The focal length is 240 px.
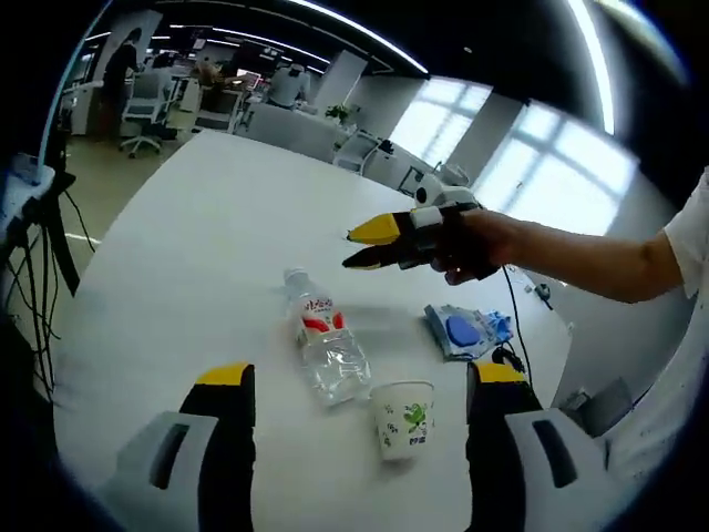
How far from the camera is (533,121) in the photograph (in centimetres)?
196.4

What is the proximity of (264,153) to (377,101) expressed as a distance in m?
5.379

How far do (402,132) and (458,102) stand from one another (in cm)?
130.0

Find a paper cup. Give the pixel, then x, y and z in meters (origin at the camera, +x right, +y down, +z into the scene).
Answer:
(403,417), at (0.040, 0.146, 0.184)

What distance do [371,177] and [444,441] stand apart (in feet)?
11.509

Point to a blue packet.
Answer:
[462,330]

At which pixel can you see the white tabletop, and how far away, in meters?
(178, 255), 0.245 meters

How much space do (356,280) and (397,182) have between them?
3.476 m

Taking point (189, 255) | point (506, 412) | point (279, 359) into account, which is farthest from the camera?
point (189, 255)

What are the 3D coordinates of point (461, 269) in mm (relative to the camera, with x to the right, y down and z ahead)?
(133, 9, 291)

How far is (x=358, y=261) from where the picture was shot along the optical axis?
0.959ft

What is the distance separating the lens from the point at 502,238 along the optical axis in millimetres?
246

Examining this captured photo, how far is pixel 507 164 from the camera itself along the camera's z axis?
2329 mm

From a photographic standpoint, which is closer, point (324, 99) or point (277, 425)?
point (277, 425)

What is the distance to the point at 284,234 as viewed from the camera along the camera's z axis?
41.0 centimetres

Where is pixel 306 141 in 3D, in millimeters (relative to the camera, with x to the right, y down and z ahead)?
(-264, -582, 986)

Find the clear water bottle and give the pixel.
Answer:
[322,340]

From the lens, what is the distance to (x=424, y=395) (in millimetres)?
205

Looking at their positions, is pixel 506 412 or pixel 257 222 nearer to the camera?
pixel 506 412

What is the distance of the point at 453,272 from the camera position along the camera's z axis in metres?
0.297

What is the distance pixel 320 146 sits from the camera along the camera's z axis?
3.402 ft
